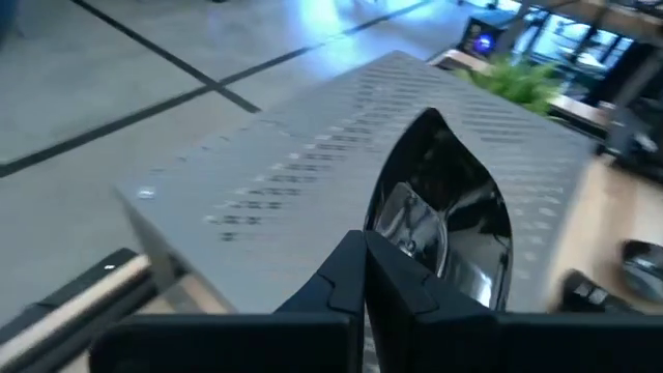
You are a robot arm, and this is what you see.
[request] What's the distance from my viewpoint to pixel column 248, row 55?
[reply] 7.9 ft, roughly.
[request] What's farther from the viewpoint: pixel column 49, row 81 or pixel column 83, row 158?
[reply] Pixel column 49, row 81 is farther.
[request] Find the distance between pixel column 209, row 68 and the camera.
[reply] About 7.2 ft.
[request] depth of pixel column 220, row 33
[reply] Roughly 8.5 ft from the viewpoint.
